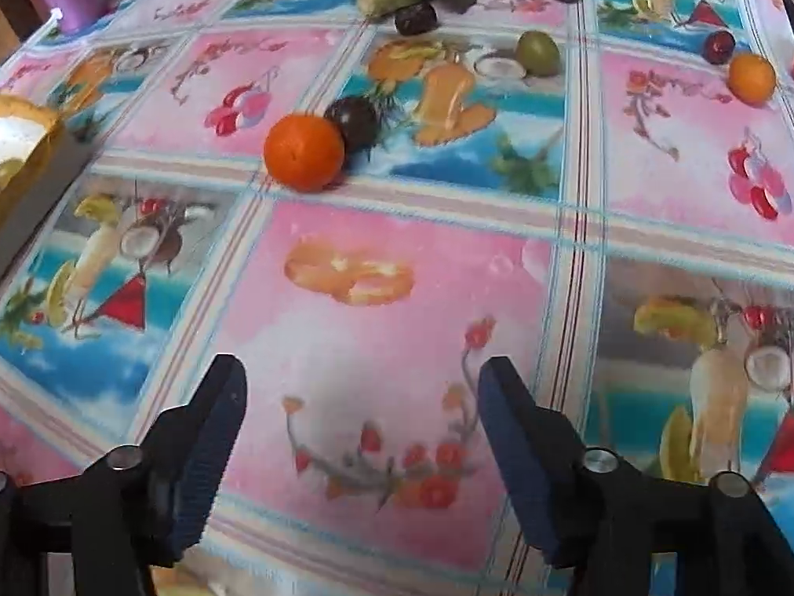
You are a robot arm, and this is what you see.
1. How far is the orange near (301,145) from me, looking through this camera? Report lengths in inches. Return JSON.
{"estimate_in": 7.9}
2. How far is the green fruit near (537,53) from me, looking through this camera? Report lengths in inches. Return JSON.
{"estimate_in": 9.3}
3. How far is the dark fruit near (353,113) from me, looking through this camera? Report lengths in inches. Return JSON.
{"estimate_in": 8.7}
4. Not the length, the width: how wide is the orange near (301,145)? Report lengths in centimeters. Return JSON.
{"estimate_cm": 3.6}
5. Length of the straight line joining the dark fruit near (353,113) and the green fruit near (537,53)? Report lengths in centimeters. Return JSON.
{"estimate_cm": 10.9}
